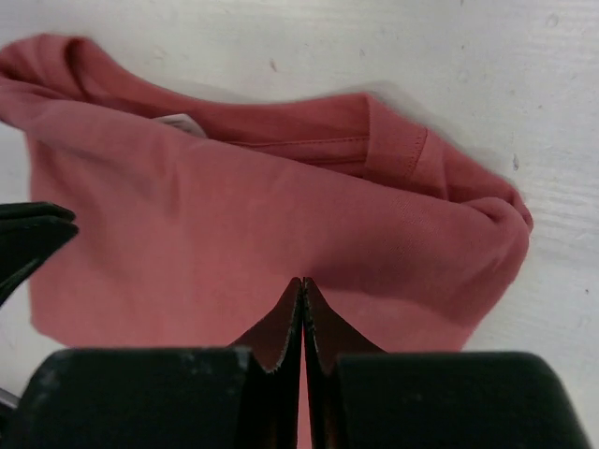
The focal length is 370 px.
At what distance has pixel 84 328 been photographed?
0.230m

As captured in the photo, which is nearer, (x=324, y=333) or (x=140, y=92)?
(x=324, y=333)

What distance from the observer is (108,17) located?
0.175 meters

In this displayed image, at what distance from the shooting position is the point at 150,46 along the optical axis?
0.572 feet

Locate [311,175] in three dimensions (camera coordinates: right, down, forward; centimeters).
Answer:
(0.2, -2.1, 14.3)

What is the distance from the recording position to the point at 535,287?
162 millimetres

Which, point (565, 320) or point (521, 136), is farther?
point (565, 320)

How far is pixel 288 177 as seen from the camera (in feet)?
0.474

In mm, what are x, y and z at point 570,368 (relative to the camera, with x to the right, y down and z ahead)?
(126, 66, 174)

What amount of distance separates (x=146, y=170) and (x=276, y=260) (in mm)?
74

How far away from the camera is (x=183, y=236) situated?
177mm

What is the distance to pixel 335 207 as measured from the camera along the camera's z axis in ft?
0.460

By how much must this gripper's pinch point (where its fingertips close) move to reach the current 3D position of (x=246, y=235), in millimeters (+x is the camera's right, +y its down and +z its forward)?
(-24, -16, 9)

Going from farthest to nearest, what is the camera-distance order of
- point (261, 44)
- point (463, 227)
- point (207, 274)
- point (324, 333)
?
point (207, 274) > point (261, 44) > point (463, 227) > point (324, 333)

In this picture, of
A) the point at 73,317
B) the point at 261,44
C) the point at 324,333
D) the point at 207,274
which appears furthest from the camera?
the point at 73,317

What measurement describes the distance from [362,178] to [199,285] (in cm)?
9.4

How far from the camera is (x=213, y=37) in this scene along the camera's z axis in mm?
161

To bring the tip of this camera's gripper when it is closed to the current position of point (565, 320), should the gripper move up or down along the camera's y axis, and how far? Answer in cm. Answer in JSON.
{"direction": "down", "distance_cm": 2.3}

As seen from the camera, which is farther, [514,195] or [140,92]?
[140,92]

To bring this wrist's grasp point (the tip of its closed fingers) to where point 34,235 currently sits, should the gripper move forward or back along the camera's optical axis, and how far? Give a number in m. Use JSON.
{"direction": "back", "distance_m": 0.035}

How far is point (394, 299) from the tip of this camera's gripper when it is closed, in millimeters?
37

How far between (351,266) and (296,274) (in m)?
0.024

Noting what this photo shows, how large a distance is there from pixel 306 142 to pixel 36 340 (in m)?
0.380

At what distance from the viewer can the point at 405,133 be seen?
0.142 metres

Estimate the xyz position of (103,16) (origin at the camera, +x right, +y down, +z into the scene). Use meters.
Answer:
(-0.098, -0.104, 0.176)

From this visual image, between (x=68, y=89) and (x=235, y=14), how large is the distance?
10.4 cm

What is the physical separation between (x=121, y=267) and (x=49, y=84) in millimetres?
104
